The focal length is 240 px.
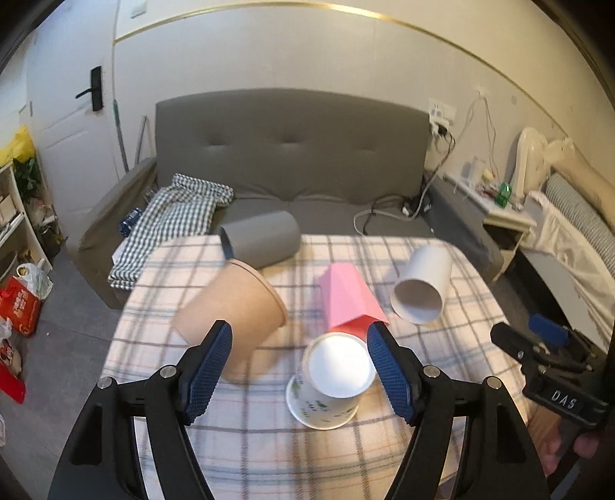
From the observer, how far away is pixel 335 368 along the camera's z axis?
152 millimetres

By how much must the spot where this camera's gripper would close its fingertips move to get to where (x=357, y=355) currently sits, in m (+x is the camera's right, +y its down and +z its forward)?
(0.043, 0.033, 0.030)

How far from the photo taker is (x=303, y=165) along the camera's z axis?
0.860 meters

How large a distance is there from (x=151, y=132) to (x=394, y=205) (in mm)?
1148

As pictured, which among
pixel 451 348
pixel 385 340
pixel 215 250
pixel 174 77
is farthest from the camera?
pixel 174 77

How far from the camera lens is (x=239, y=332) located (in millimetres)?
188

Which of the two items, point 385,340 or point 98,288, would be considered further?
point 98,288

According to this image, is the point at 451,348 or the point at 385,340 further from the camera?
the point at 451,348

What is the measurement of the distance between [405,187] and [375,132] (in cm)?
27.0

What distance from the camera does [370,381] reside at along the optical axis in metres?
0.143

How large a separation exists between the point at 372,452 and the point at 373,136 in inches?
37.36

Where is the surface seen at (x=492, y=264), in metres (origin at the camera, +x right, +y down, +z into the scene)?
(0.586, 0.003, 0.541)

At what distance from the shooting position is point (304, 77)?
2.415 ft

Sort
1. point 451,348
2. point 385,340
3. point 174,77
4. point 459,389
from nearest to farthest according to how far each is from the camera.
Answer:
1. point 459,389
2. point 385,340
3. point 451,348
4. point 174,77

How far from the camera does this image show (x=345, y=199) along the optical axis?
3.065 feet

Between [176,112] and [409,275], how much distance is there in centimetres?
98.1

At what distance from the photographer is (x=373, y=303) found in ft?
0.743

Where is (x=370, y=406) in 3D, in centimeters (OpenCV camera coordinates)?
(7.1, 14.3, 19.6)

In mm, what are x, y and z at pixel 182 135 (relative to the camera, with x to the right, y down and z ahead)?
(-465, -510, 764)

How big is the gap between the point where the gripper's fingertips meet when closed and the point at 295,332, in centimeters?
13.7

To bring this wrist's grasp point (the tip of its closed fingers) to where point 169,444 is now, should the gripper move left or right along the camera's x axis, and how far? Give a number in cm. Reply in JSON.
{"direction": "left", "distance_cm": 3.3}

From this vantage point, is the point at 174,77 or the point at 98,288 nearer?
the point at 98,288

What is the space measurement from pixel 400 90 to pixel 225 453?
47.65 inches

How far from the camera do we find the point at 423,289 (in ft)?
0.987

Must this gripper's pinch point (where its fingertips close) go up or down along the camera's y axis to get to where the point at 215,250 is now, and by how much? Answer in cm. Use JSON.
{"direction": "up", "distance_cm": 5.4}

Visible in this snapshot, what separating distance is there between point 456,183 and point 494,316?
0.927 metres

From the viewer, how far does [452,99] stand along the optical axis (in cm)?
74.3
